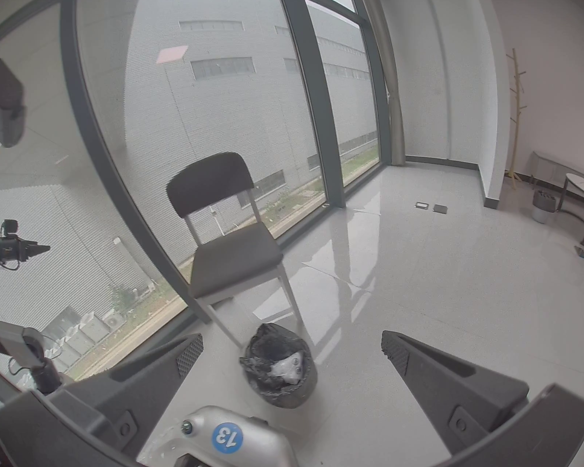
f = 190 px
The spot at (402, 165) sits 2439 mm from the camera.
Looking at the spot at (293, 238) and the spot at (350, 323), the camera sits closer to the spot at (350, 323).
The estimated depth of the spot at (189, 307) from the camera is 883 mm.
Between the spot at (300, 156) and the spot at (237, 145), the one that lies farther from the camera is the spot at (300, 156).
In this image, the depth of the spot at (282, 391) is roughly 437 mm.
